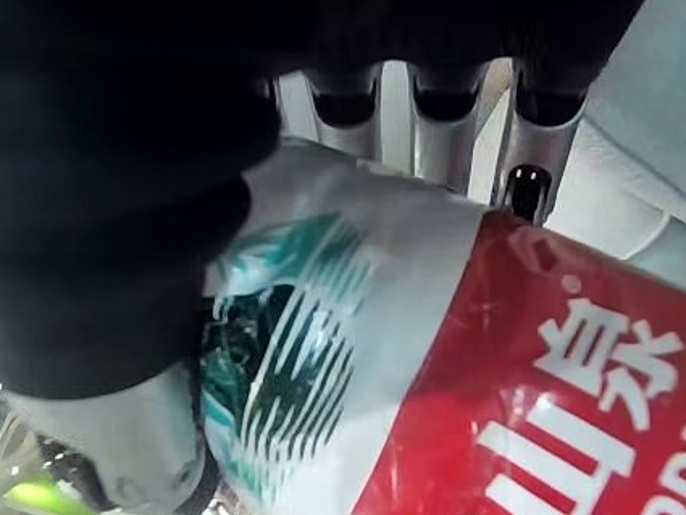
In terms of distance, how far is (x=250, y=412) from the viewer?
0.258 ft

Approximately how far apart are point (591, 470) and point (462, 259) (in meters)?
0.035

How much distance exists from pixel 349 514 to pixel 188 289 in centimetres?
4.1

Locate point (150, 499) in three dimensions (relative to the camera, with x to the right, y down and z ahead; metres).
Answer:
(-0.036, 0.045, 0.089)

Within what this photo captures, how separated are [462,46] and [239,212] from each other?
5.1 cm

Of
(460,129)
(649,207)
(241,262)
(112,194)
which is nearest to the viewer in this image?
(112,194)

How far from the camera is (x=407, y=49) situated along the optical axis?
90 mm

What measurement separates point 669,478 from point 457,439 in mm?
29

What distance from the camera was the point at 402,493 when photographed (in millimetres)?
68

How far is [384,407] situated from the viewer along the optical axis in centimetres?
6.9

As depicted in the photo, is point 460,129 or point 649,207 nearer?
point 460,129

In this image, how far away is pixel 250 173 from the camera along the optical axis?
0.083 m

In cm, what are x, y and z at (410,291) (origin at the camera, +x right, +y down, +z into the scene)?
(1.0, 0.5, 7.2)

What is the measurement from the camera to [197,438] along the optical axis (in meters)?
0.085

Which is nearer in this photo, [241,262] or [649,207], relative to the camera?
[241,262]

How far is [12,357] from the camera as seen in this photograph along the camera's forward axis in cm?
6.9

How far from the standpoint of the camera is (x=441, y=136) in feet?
0.446

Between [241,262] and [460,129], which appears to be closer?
[241,262]

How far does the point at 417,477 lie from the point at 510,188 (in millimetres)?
85

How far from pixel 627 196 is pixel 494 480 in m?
0.421

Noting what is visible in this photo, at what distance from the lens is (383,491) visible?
0.069 m

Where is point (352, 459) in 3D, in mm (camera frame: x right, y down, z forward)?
(1, 30, 70)

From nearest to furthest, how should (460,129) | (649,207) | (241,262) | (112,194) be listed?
(112,194), (241,262), (460,129), (649,207)
